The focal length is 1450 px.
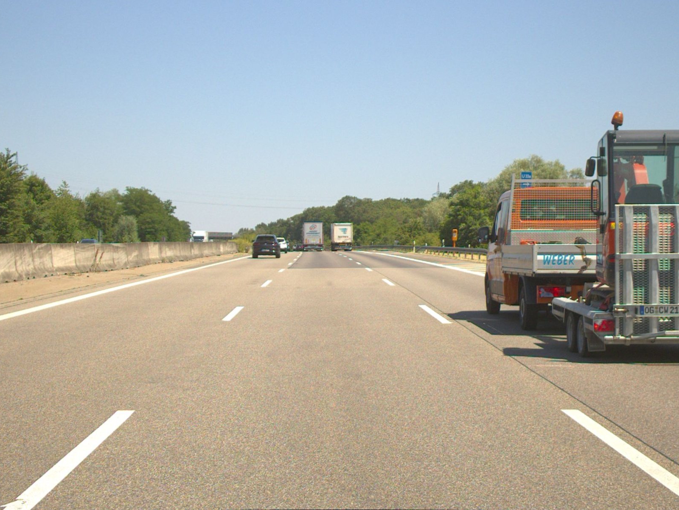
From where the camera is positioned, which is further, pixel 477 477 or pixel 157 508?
pixel 477 477

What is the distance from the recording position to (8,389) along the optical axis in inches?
548

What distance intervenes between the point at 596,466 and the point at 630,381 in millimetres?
5748

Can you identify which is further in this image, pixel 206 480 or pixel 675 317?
pixel 675 317

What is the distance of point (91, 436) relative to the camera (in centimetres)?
1076

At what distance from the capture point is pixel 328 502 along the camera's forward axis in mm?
8182

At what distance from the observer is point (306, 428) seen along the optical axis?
1132 centimetres

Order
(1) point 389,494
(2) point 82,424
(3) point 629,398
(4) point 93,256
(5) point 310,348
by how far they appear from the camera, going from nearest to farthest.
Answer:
(1) point 389,494, (2) point 82,424, (3) point 629,398, (5) point 310,348, (4) point 93,256

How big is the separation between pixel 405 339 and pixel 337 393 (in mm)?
6768

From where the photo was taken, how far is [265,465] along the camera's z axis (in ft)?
30.9

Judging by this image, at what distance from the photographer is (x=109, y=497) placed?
8.37 meters

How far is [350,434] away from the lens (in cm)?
1104

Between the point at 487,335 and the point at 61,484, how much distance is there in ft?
43.4

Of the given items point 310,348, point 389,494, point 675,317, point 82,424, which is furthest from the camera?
point 310,348

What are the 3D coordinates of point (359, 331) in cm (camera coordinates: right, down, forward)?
(31, 115, 2213)

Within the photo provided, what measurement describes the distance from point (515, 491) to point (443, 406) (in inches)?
163

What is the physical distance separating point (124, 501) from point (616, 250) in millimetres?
12895

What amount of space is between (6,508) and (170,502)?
912 mm

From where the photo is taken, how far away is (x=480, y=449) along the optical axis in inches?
403

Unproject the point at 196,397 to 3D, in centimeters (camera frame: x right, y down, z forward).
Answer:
(-130, 129, 1329)

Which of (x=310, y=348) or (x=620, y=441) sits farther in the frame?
(x=310, y=348)

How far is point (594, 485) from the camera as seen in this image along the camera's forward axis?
8.85m

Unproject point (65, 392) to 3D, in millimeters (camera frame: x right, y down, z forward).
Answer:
(-2557, 1274, 13590)
